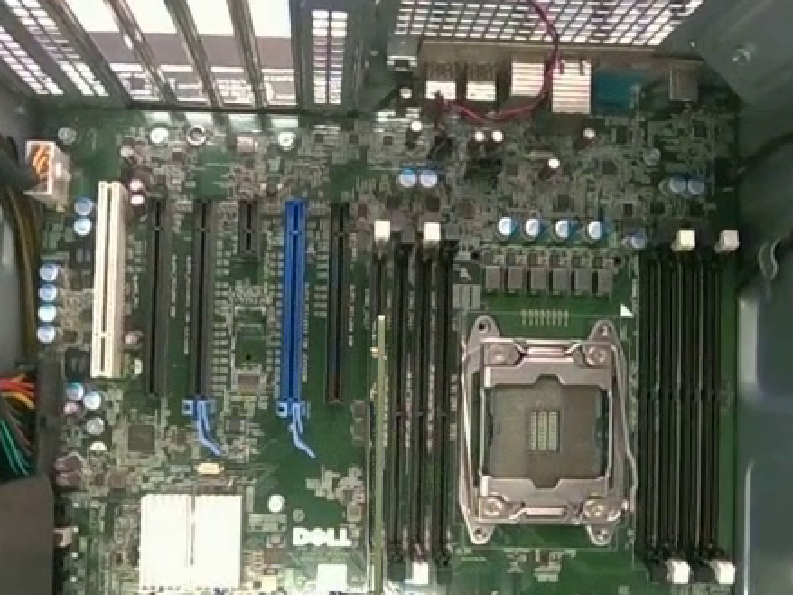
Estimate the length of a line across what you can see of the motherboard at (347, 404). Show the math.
Actual size ≈ 30.3 cm
Edges: (65, 404), (732, 406)
Size in the image = √((732 - 65)² + (406 - 404)²) = 667 px
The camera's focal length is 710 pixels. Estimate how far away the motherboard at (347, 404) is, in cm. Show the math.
Depth = focal length × actual size / size in the image = 710 × 30.3 / 667 = 32.3 cm
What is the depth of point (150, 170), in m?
0.325
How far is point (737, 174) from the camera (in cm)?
32.5
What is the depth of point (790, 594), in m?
0.291
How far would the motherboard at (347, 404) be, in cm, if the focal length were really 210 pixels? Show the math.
Depth = focal length × actual size / size in the image = 210 × 30.3 / 667 = 9.5 cm
